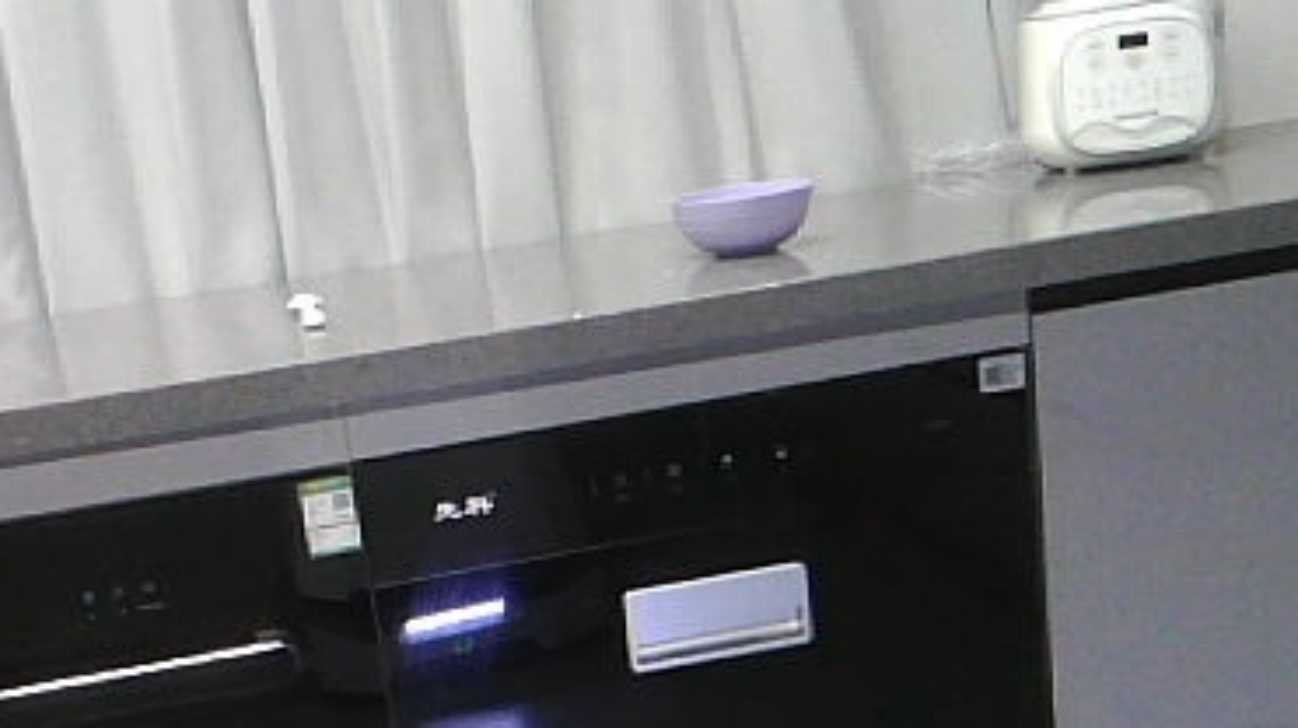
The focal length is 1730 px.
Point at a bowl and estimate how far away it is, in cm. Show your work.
Location: (750, 215)
Endpoints: (681, 225), (806, 213)
Apparent span = √((806 − 681)² + (225 − 213)²) = 126 px
Actual span ≈ 11.3 cm
Depth = focal length × actual span ÷ apparent span = 1730 × 11.3 ÷ 126 = 155.2 cm
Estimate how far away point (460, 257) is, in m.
1.93
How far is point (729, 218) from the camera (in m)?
1.56
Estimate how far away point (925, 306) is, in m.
1.43
